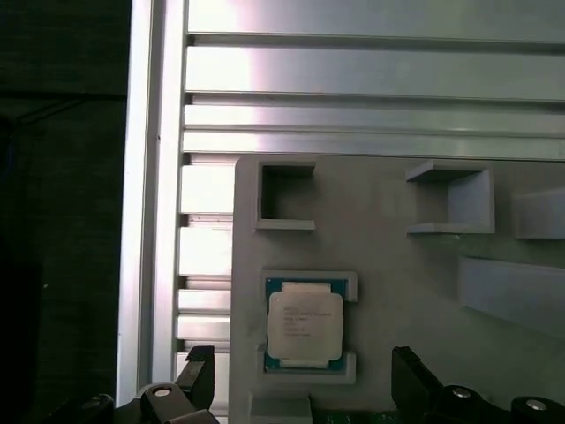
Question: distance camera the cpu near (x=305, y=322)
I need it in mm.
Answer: It's roughly 201 mm from the lens.

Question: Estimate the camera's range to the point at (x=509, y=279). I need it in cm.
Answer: It's roughly 17.3 cm from the lens.

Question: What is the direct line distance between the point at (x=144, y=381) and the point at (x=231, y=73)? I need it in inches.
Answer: Straight line: 8.2 in.

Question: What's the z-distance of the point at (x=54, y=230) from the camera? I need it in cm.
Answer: Its depth is about 106.6 cm.

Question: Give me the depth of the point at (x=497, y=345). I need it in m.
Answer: 0.216 m or so.

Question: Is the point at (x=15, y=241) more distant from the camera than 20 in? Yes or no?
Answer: Yes

